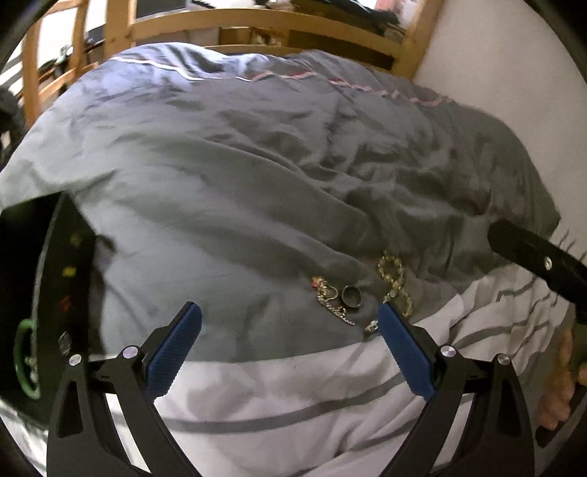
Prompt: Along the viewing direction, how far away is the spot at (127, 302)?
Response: It's 13.3 centimeters away.

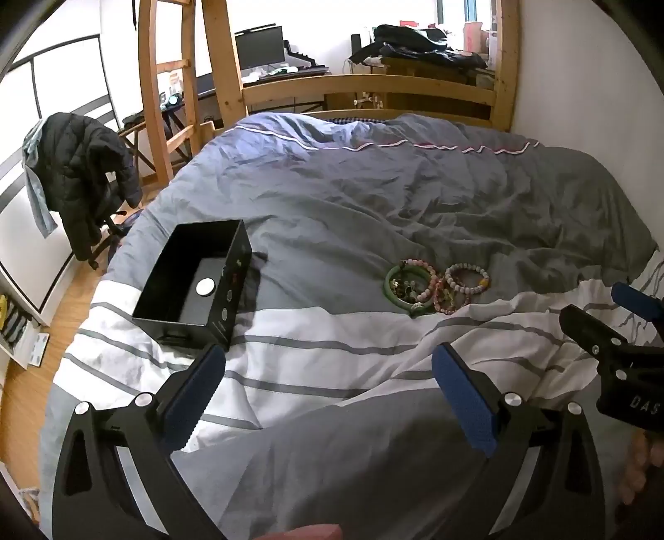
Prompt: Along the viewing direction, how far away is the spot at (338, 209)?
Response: It's 41.1 centimeters away.

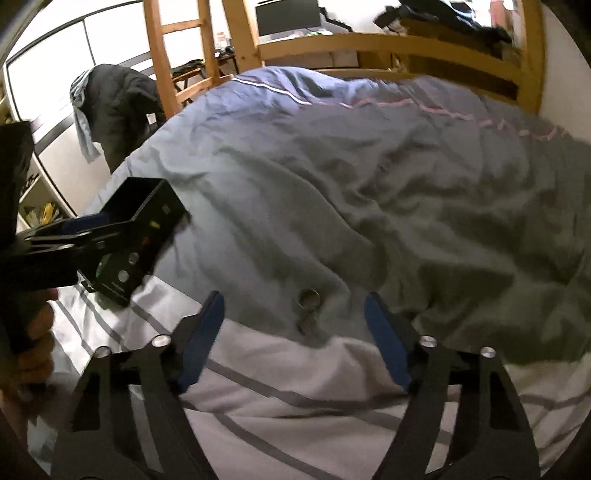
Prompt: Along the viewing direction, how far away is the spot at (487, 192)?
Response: It's 20.9 centimeters away.

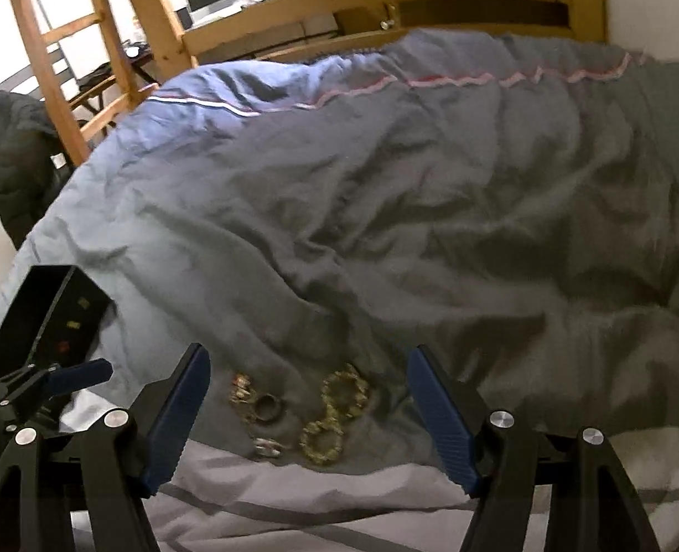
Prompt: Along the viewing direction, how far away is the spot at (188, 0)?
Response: It's 130.5 centimeters away.

